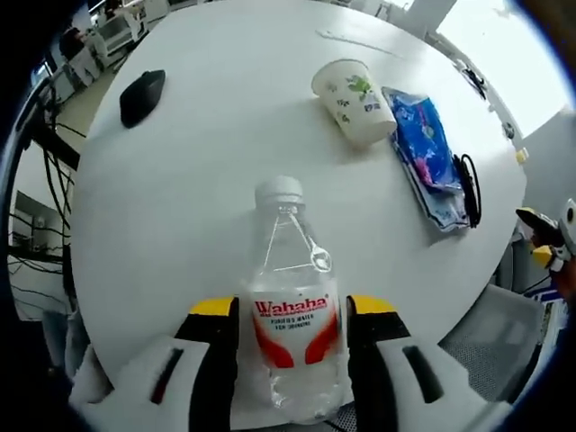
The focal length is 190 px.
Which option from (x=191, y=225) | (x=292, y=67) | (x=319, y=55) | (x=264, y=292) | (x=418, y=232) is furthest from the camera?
(x=319, y=55)

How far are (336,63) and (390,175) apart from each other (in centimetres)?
13.4

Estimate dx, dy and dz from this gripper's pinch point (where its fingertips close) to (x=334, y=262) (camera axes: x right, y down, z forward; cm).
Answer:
(3.7, -1.0, 2.9)

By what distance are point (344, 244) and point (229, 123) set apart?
162 millimetres

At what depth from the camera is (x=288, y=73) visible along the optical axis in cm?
20.7

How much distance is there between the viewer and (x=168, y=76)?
0.590ft

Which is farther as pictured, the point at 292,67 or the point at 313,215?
the point at 292,67

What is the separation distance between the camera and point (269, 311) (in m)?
0.090

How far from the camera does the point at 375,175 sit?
0.183 m

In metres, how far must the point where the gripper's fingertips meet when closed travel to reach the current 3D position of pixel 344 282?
0.053

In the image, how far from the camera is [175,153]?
0.504ft

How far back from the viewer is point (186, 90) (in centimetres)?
17.6

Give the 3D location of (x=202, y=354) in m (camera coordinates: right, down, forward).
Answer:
(-0.036, 0.056, 0.054)

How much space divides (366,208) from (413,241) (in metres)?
0.068

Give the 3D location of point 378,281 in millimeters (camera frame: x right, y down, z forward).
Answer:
(79, 62, 155)

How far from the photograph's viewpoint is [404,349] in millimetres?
50

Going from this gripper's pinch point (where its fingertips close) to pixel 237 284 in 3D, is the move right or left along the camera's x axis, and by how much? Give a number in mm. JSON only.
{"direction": "left", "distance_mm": 41}

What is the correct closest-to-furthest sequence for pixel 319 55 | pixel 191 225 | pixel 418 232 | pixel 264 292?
1. pixel 264 292
2. pixel 191 225
3. pixel 418 232
4. pixel 319 55

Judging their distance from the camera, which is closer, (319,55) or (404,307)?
(404,307)

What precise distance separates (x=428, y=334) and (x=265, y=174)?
0.258m

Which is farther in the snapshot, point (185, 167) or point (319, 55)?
point (319, 55)

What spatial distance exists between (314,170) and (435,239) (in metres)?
0.165

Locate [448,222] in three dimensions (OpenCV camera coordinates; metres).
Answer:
(0.171, 0.009, 0.156)

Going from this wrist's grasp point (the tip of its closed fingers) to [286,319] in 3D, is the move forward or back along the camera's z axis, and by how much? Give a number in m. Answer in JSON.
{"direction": "back", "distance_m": 0.036}

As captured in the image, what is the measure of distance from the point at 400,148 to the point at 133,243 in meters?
0.300

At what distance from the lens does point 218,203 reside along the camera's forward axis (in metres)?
0.149

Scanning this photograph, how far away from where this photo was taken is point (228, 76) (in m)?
0.191
